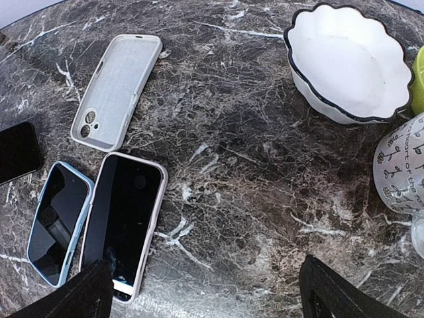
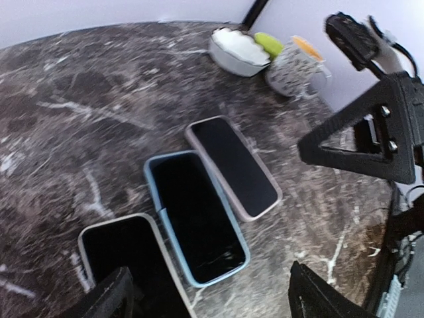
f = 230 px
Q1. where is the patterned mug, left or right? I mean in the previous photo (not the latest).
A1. right

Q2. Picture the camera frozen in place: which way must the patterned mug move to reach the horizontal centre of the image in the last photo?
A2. left

